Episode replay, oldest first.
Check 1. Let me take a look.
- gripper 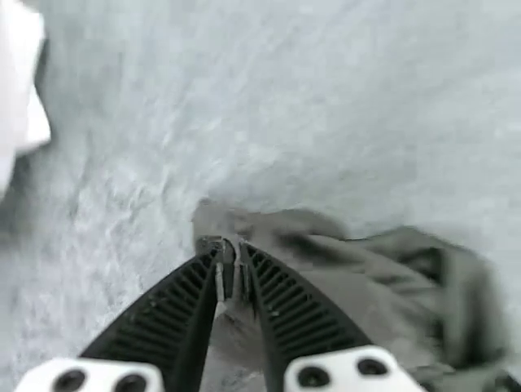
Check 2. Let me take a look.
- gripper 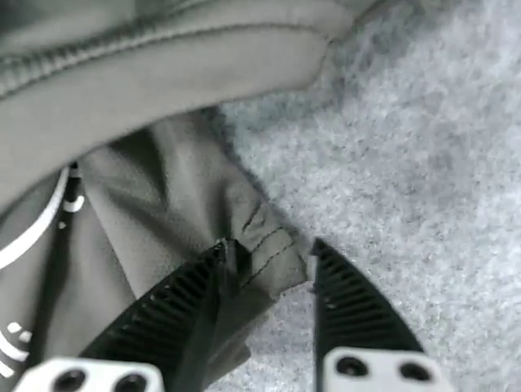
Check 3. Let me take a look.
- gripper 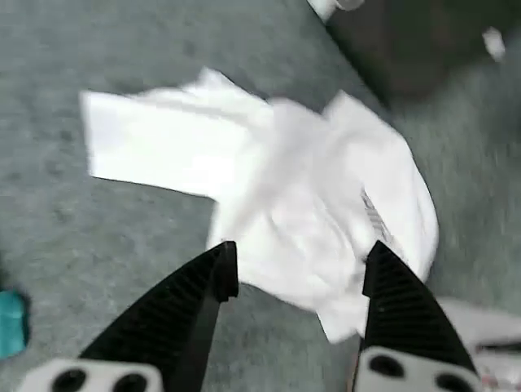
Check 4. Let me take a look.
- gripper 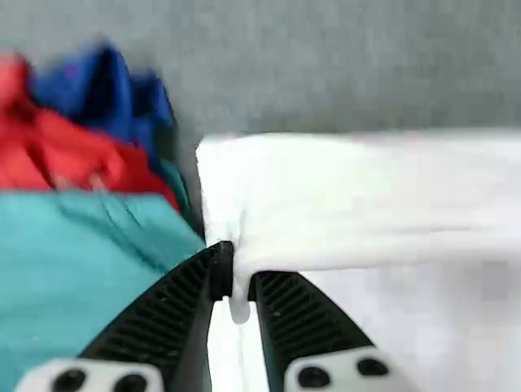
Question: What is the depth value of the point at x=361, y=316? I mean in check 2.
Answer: Around 9.1 centimetres.

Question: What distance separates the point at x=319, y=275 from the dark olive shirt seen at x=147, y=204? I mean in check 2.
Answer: Approximately 5.6 centimetres.

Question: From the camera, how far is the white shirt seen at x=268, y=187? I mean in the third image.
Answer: Maybe 31.7 centimetres.

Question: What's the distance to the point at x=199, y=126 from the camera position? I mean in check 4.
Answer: The depth is 21.6 centimetres.

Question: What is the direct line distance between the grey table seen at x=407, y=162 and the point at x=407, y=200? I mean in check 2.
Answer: It's about 1.3 centimetres.

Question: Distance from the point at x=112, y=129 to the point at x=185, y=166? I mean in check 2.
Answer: About 3.1 centimetres, straight-line.

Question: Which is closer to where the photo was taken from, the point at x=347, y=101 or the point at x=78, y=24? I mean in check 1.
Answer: It's the point at x=78, y=24.

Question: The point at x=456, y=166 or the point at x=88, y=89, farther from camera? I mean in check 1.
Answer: The point at x=456, y=166 is the more distant one.

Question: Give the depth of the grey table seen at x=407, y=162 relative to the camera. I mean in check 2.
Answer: Roughly 12.4 centimetres from the viewpoint.

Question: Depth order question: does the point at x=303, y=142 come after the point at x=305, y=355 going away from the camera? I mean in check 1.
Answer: Yes

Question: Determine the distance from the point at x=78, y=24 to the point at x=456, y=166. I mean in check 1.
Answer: Close to 26.3 centimetres.

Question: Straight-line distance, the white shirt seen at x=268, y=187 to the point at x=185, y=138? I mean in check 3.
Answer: That's roughly 8.2 centimetres.

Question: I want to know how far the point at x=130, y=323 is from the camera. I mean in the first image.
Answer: It's roughly 9.1 centimetres from the lens.

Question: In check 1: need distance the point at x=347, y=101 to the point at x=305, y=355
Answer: Estimated: 19.4 centimetres.

